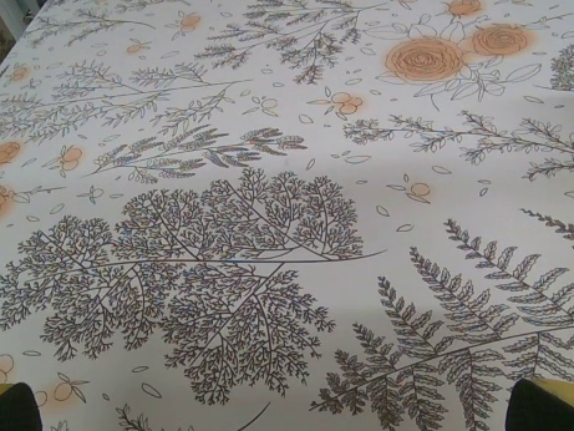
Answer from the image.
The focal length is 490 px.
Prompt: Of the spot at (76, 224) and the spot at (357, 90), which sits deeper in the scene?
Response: The spot at (357, 90)

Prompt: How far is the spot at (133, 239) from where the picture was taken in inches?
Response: 8.2 inches

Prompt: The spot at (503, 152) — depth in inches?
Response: 8.4 inches

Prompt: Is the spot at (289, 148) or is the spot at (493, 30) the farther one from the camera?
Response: The spot at (493, 30)

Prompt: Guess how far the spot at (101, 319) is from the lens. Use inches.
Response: 7.3 inches

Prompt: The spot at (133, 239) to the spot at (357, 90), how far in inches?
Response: 5.3 inches

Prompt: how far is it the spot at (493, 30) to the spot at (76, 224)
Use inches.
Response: 9.4 inches

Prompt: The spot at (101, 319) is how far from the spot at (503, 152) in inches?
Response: 7.1 inches

